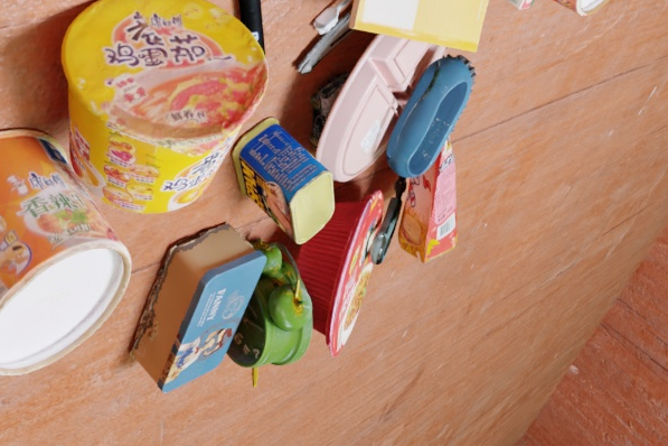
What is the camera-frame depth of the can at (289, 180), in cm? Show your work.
Edge pixels: (240, 137), (326, 223)
Real size across the view ≈ 11.7 cm
Apparent size = √((326 - 240)² + (223 - 137)²) = 122 px
Focal length ≈ 1030 px
Depth = focal length × real size / apparent size = 1030 × 11.7 / 122 = 98.8 cm
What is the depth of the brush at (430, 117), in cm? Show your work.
Edge pixels: (462, 55), (397, 175)
Real size across the view ≈ 13.9 cm
Apparent size = √((462 - 397)² + (175 - 55)²) = 136 px
Depth = focal length × real size / apparent size = 1030 × 13.9 / 136 = 105.3 cm
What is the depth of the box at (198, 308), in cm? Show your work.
Edge pixels: (231, 227), (159, 389)
Real size across the view ≈ 17.9 cm
Apparent size = √((231 - 159)² + (389 - 227)²) = 177 px
Depth = focal length × real size / apparent size = 1030 × 17.9 / 177 = 104.2 cm
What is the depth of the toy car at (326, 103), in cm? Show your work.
Edge pixels: (344, 72), (311, 146)
Real size across the view ≈ 8.2 cm
Apparent size = √((344 - 311)² + (146 - 72)²) = 81 px
Depth = focal length × real size / apparent size = 1030 × 8.2 / 81 = 104.3 cm
